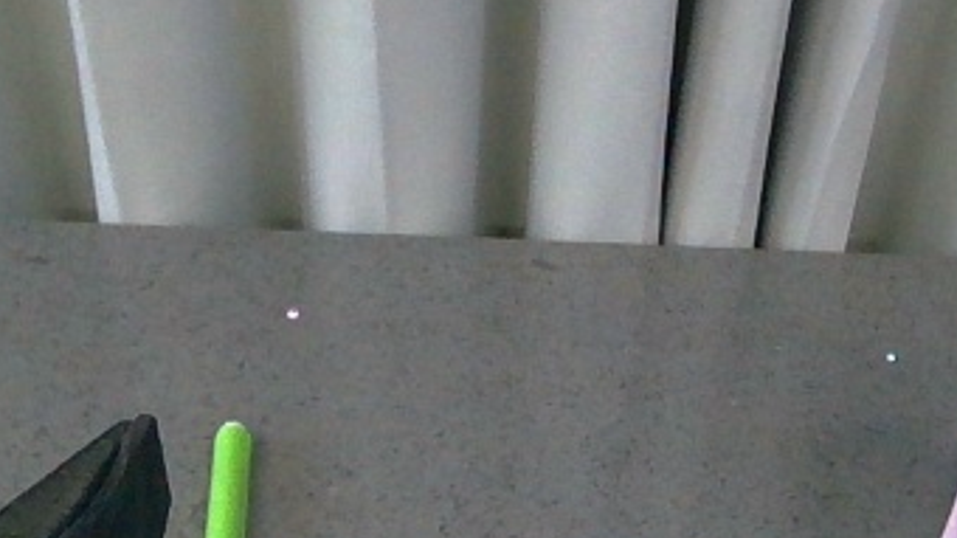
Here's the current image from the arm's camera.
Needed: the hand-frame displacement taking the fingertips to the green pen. It needs 4.7 in to the left, 10.0 in down and 9.6 in forward.
